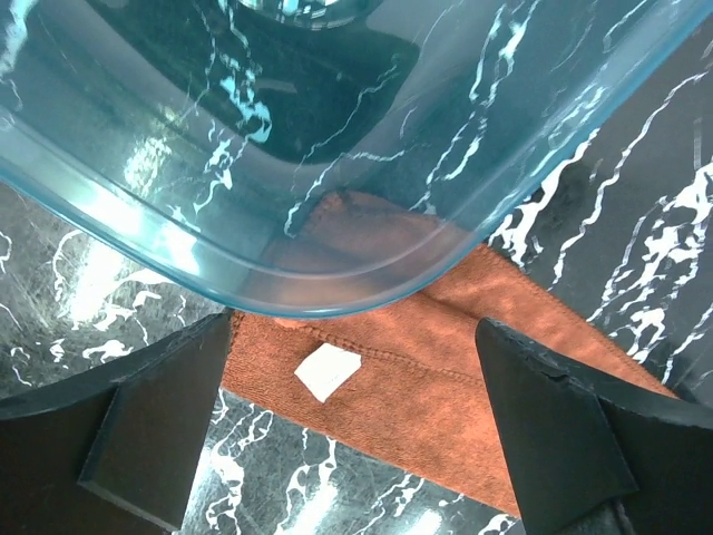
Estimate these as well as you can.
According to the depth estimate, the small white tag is 23.8 cm from the camera.
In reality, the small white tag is 2.8 cm wide.
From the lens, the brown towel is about 27.3 cm away.
